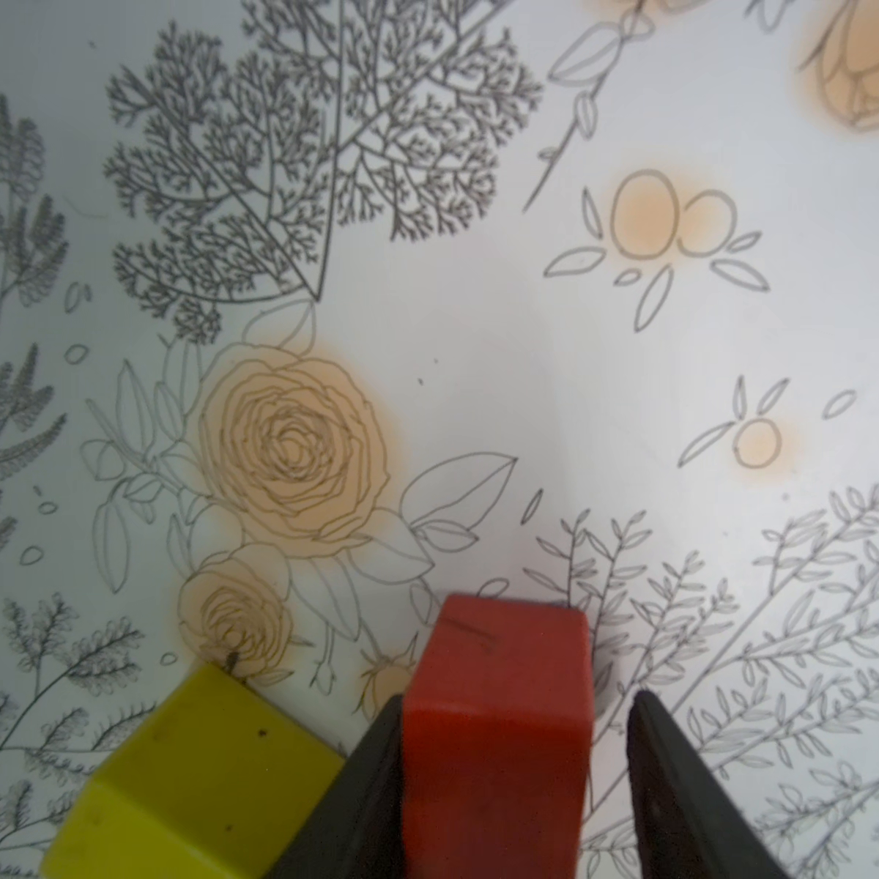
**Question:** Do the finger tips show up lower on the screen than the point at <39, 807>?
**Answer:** no

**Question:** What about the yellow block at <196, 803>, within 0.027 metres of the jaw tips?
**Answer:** no

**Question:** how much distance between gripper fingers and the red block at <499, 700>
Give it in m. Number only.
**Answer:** 0.02

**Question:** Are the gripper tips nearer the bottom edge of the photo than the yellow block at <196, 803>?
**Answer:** no

